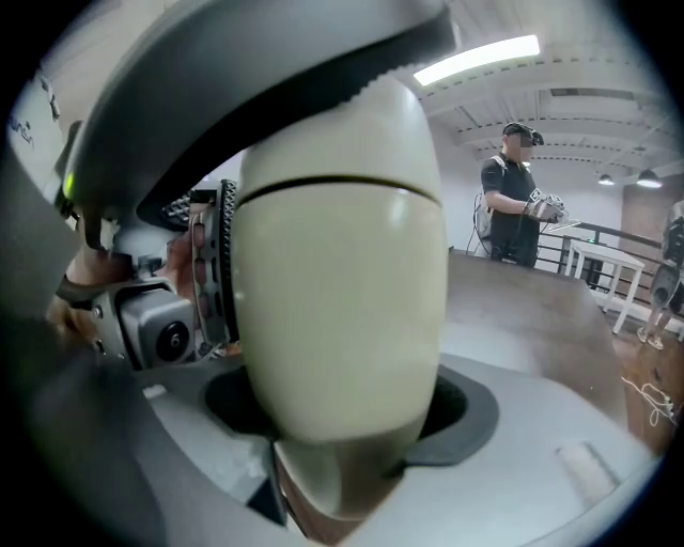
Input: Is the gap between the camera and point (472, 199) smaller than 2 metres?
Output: no
